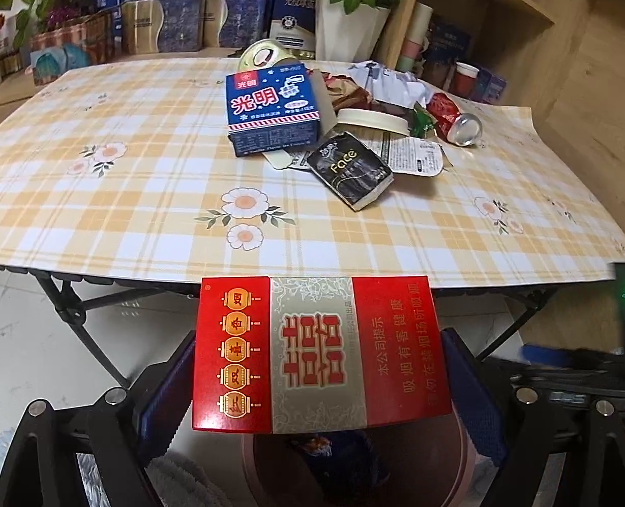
Tell me the distance from the camera to the crushed red can at (453, 123). Use cm. Leave out the unit.
38.5
Order the white lid at (372, 120) and the checked tablecloth at (119, 192) by distance to the camera: which is closest?
checked tablecloth
Compare the depth of the blue milk carton at (272, 107) and the red cigarette carton at (316, 354); which is closer to the camera?
red cigarette carton
Depth ordering question: point (532, 401) in front of the brown waste bin at (449, 482) relative to the camera? Yes or no?
yes
Along the viewing direction, how far away is the black Face packet at (353, 168)? Use cm. Leave out the unit.
25.9
Is point (409, 340) in excess of 16 centimeters from the lens? Yes or no?
no
I wonder if point (363, 416) is further away from the camera than point (483, 6). Yes or no?
no
